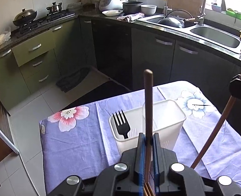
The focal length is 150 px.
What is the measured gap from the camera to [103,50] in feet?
5.15

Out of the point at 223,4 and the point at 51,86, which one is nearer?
the point at 223,4

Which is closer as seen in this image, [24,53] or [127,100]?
[127,100]

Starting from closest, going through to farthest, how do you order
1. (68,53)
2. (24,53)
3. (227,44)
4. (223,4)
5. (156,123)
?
(156,123)
(223,4)
(227,44)
(24,53)
(68,53)

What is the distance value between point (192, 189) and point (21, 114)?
1.96 metres

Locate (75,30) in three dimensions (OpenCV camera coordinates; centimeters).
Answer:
(-57.3, -79.6, 165.0)

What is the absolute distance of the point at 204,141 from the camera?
0.39 m

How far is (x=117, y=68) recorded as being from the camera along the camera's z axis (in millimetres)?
1553

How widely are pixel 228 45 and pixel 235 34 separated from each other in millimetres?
175

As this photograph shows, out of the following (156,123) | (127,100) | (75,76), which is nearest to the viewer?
(156,123)

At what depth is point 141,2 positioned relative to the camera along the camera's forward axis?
133.2cm

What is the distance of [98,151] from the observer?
16.04 inches

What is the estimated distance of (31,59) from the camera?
4.508 ft

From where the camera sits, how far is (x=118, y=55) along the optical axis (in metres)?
1.43

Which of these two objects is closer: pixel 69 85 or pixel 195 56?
pixel 195 56

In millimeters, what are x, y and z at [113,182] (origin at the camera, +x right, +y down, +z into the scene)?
(-5, 43, 68)

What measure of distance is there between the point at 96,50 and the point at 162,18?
2.736ft

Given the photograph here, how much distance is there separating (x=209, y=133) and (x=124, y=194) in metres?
0.44

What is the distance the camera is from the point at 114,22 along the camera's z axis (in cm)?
118.7

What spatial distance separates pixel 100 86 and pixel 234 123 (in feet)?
4.71

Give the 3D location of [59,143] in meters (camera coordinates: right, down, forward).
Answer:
(-0.195, 0.139, 0.436)

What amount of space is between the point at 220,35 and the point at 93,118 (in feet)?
3.67

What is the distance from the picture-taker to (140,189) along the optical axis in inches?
2.63
